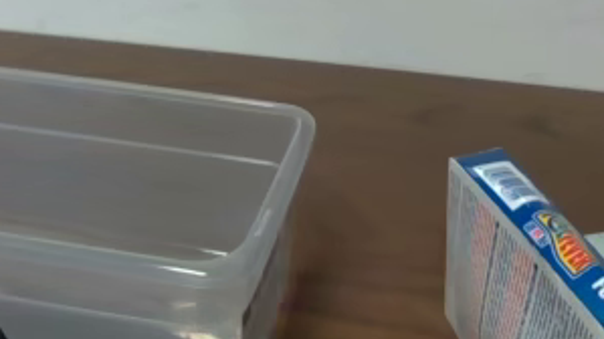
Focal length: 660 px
Operator: How far are pixel (27, 57) and pixel (140, 198) from each other? (Unit: metres) Round it. Answer in JSON.
Robot: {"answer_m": 0.32}
Operator: What is the distance between the camera and pixel (358, 305)? (Unit: metres) Round it. Answer in JSON.
Robot: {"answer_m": 0.35}
Operator: I'm trying to tell which is farther from the camera, pixel (140, 198) or pixel (27, 57). Answer in JSON.
Robot: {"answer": "pixel (27, 57)"}
Operator: What's the depth to pixel (91, 307)? (Unit: metres) Round it. Answer in JSON.
Robot: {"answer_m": 0.25}
Operator: What depth would a depth sensor at the camera report for pixel (582, 144)? (Unit: metres) Round it. Answer in JSON.
Robot: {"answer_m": 0.50}
Operator: From where this photo was taken, how far away is pixel (332, 150)? (Unit: metres) Round it. Answer in JSON.
Robot: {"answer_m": 0.49}
Operator: depth of pixel (415, 231)
(Unit: metres) Round it. Answer in JSON.
Robot: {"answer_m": 0.41}
